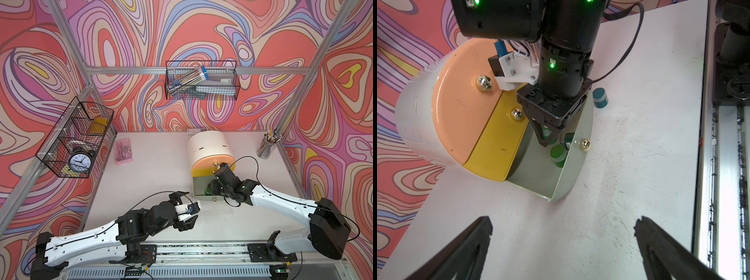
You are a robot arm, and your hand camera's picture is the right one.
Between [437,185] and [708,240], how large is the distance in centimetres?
71.0

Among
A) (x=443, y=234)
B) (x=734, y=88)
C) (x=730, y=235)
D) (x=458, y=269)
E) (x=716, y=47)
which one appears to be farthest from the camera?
(x=443, y=234)

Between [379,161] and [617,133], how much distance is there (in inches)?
26.83

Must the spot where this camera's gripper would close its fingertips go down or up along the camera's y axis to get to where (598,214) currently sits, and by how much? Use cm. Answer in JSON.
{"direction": "down", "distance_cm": 7.3}

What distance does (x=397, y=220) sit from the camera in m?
0.509

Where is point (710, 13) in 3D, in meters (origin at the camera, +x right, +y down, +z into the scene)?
(0.347, -0.279, 0.365)

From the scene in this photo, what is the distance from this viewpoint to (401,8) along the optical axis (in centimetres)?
46.5

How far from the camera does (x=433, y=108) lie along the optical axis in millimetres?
195

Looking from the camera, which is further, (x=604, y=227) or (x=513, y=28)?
(x=604, y=227)

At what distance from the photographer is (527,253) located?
0.990 feet

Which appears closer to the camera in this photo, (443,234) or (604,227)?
(604,227)

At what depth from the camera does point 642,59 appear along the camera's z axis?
39.3 cm

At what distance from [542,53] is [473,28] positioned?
0.222 feet

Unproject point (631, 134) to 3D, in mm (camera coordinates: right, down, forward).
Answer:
(138, -12, 318)

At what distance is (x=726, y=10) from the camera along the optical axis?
228 mm

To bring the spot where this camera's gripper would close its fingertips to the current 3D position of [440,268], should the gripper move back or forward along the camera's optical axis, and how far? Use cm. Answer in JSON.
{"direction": "back", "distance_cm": 3.4}

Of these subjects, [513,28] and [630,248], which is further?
[630,248]

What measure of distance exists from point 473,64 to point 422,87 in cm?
7.6

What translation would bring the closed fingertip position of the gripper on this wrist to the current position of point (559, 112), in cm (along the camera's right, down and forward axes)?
(-0.4, -7.9, 8.8)

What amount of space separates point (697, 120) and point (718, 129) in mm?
29

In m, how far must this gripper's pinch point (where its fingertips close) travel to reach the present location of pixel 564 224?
0.224

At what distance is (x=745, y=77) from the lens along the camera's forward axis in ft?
0.849

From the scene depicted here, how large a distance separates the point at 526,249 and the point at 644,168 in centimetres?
26.3

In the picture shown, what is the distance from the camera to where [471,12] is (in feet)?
0.370

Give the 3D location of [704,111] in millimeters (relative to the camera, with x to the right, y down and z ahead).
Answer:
(250, -47, 277)

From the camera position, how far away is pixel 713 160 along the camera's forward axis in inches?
9.62

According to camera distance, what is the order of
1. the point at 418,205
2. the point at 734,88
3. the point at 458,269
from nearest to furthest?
the point at 458,269
the point at 734,88
the point at 418,205
